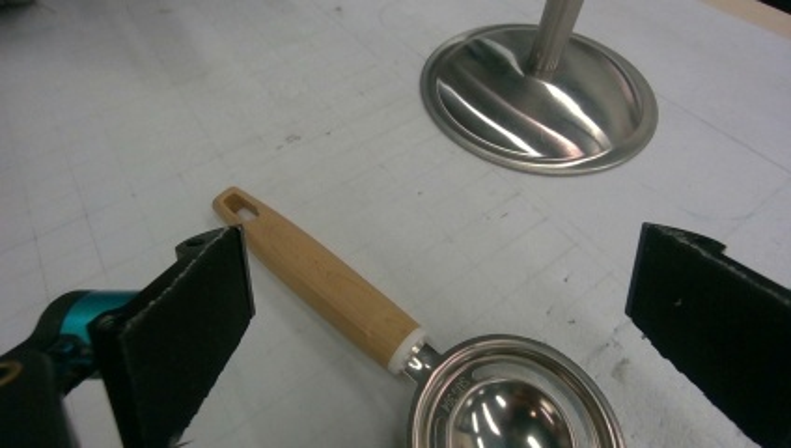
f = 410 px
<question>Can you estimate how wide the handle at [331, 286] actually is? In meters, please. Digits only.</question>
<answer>0.021</answer>
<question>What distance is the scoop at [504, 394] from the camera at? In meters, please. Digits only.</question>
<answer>0.149</answer>
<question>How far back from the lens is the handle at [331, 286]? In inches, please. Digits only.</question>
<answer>6.4</answer>
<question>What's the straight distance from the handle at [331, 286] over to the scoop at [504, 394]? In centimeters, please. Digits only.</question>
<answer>7.7</answer>
